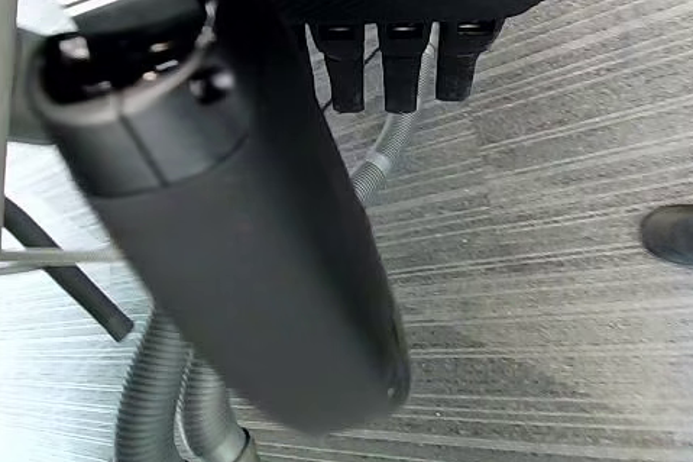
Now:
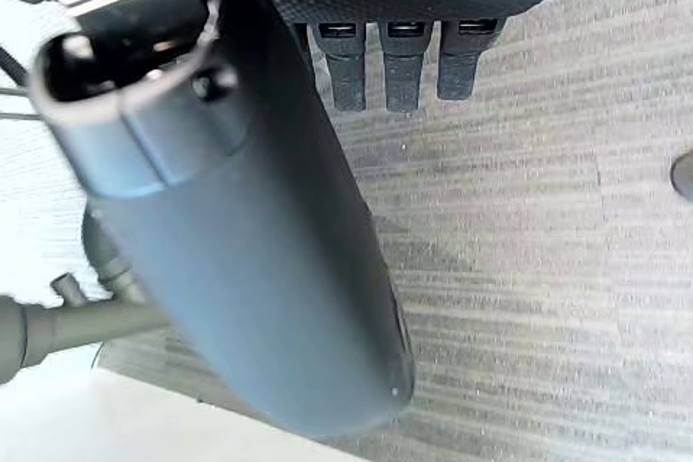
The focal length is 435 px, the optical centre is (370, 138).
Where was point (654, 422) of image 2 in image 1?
out of view
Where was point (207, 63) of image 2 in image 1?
on the gripper
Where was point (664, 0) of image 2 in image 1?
out of view
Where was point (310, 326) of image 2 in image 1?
moved
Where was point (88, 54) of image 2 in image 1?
on the gripper
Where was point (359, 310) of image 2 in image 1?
on the gripper
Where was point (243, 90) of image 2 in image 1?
on the gripper
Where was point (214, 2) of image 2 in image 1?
on the gripper
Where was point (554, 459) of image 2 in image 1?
out of view
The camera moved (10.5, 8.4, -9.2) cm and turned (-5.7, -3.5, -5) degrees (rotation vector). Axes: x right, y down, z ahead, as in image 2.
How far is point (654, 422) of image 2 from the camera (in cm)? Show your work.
Match in image 1: out of view, so can't triangulate
Depth ~ 50.6 cm
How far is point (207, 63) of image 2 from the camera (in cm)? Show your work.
Match in image 1: it moves with the camera, so can't triangulate
Depth ~ 4.9 cm
